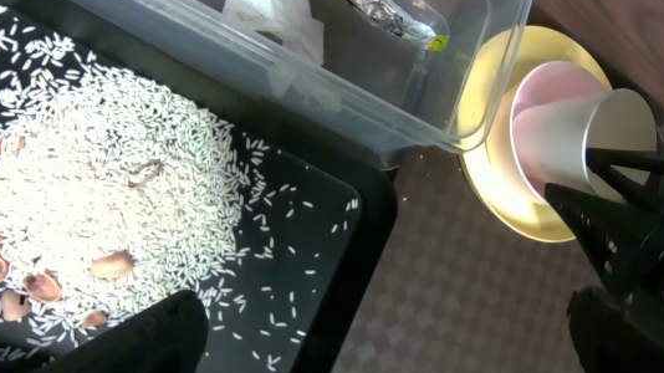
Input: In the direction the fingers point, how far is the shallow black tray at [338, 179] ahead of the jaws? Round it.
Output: Approx. 0.18 meters
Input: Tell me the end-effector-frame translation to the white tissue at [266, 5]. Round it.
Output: 0.07 meters to the left; 0.05 meters up; 0.20 meters forward
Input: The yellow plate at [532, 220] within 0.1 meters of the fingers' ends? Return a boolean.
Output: False
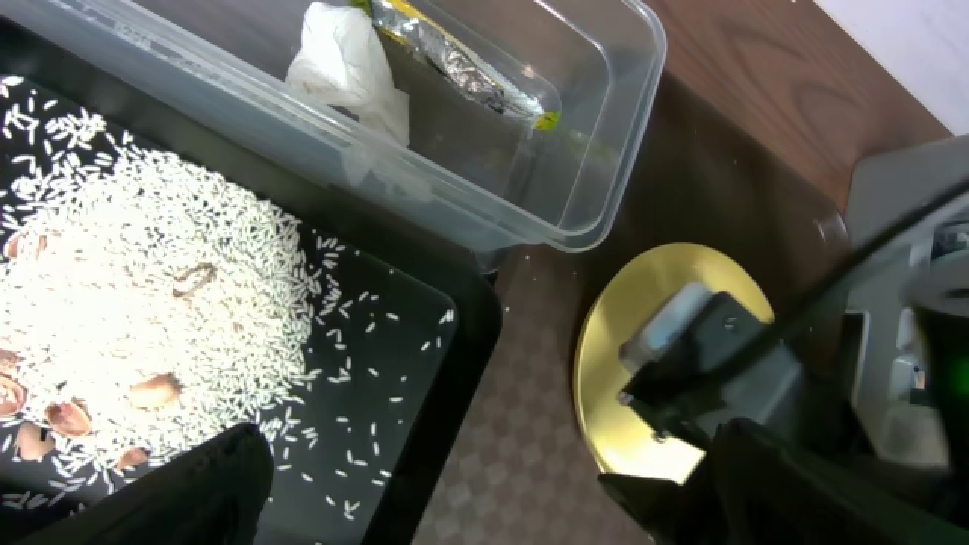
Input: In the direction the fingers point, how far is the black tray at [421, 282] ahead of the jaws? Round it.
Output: Approx. 0.18 meters
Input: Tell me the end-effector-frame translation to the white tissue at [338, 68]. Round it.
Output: 0.08 meters to the left; 0.06 meters up; 0.20 meters forward
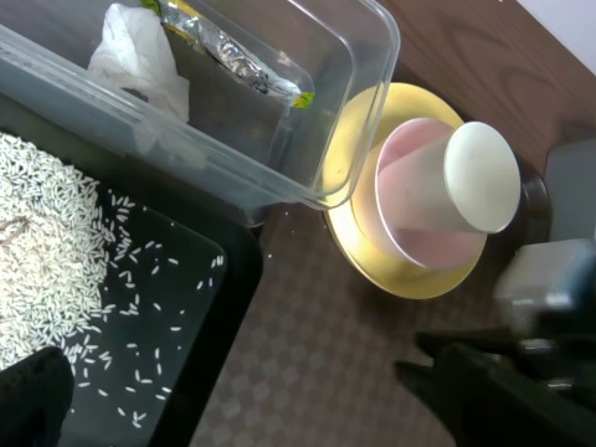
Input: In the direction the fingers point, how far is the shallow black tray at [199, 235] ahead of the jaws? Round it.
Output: Approx. 0.18 meters
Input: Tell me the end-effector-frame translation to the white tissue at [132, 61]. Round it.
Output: 0.07 meters to the left; 0.05 meters up; 0.20 meters forward
